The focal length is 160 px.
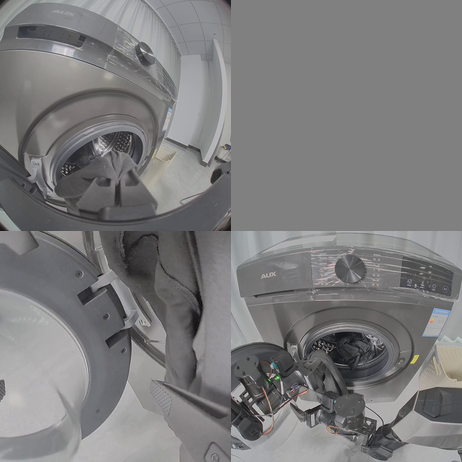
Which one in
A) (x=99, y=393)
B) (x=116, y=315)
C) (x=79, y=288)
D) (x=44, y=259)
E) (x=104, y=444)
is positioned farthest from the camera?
(x=104, y=444)

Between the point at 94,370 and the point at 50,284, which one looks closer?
the point at 50,284

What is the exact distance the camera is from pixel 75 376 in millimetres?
236

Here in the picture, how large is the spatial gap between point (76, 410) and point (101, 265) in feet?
0.81

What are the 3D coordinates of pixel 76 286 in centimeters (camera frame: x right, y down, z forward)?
(-4.6, -7.1, 17.2)

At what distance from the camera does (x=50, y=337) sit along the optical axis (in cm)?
19.1

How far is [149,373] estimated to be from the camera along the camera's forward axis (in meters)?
0.36

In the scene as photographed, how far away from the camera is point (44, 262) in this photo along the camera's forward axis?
14.3cm

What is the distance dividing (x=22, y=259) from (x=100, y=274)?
4.06 inches

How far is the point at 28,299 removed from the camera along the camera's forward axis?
15.3 cm

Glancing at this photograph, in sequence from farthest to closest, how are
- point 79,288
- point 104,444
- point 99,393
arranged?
1. point 104,444
2. point 99,393
3. point 79,288

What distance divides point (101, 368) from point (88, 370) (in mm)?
21

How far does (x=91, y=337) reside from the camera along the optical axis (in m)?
0.21

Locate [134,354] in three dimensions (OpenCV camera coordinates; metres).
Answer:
(0.039, 0.017, 0.332)

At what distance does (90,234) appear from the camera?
17.4 centimetres

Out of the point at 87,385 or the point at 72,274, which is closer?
the point at 72,274

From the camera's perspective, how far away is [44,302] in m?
0.16

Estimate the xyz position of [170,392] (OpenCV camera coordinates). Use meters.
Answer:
(0.033, 0.028, 0.095)

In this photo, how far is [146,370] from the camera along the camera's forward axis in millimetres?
356

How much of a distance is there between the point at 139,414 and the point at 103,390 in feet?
1.21

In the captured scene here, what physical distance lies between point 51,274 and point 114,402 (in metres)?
0.25

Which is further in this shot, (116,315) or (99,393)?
(99,393)

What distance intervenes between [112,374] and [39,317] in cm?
14.6
